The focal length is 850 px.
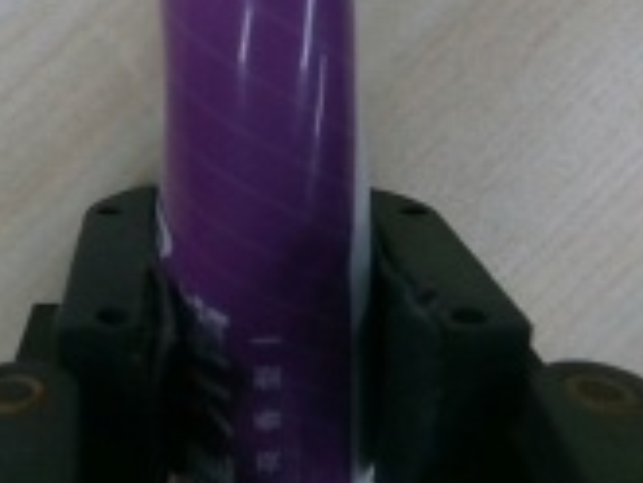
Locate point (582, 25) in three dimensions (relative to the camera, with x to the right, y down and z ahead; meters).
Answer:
(0.032, -0.027, 0.110)

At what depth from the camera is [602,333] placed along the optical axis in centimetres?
12.4

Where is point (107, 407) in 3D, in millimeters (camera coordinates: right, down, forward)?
(-18, 14, 71)

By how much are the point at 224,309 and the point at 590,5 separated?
0.06m

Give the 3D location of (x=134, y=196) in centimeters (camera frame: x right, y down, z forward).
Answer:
(-2.3, -0.6, 10.3)

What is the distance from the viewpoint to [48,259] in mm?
103

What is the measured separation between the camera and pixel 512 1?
0.351ft

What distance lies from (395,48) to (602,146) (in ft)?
0.10

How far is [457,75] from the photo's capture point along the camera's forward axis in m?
0.11

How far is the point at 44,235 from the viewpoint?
4.01 inches

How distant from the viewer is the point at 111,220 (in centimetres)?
9.7

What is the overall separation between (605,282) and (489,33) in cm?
3.8

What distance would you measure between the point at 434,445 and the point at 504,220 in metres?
0.05

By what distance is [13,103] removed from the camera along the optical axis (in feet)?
0.32

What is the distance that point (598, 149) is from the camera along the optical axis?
0.12 meters

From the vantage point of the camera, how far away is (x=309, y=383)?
7.9 cm
